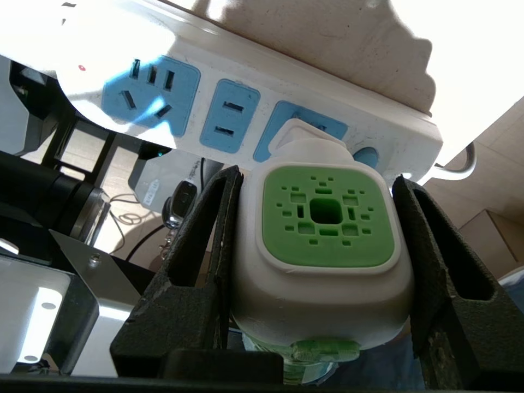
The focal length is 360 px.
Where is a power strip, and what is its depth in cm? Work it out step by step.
Location: (167, 79)
Opposite edges: (62, 44), (437, 154)
Size in pixels = sqrt((437 - 62)^2 + (154 - 44)^2) = 391 px
True size ≈ 17.4 cm
Depth = focal length * true size / size in pixels = 360 * 17.4 / 391 = 16.0 cm
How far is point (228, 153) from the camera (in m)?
0.17
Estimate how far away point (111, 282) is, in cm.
32.9
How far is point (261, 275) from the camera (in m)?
0.09
